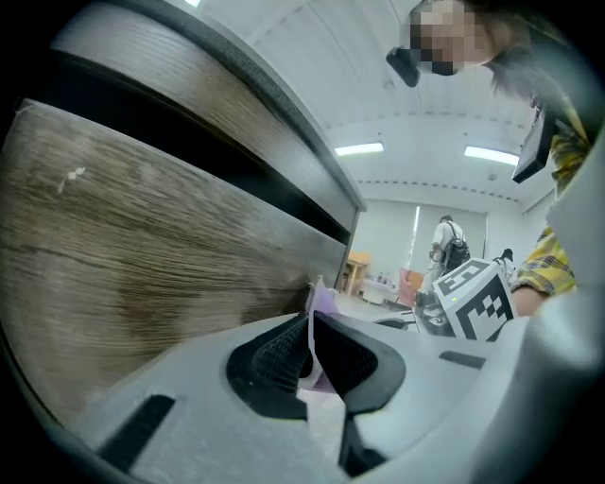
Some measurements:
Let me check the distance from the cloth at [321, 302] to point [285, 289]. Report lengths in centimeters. I get 5 centimeters.
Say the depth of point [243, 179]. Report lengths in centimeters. 9 centimeters or so.
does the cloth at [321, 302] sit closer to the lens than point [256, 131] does no
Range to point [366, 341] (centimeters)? About 6 centimeters.
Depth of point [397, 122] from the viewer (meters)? Point [397, 122] sits about 1.61 meters away.
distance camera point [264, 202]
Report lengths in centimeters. I'd say 11 centimeters.
